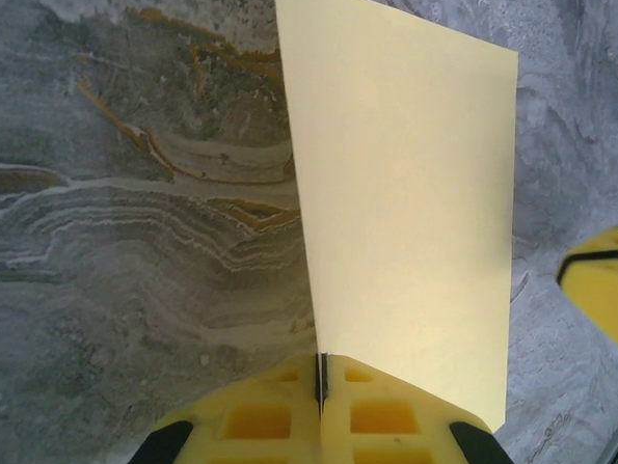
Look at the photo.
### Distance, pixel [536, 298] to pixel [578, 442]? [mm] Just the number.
160

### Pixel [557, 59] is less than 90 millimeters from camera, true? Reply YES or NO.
NO

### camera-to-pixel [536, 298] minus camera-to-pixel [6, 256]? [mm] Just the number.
155

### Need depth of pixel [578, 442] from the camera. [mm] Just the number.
304

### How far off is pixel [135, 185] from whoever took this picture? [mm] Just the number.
88

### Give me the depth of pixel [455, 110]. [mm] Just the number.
162

